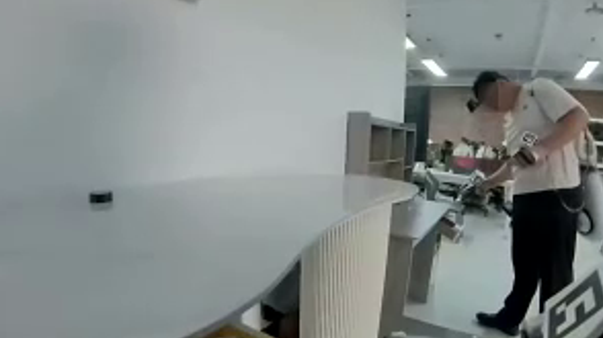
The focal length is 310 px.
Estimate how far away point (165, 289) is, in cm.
27.5
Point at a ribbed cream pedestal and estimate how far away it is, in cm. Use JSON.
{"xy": [343, 267], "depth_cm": 93.5}
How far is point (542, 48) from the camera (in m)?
3.919
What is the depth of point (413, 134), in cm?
228.5
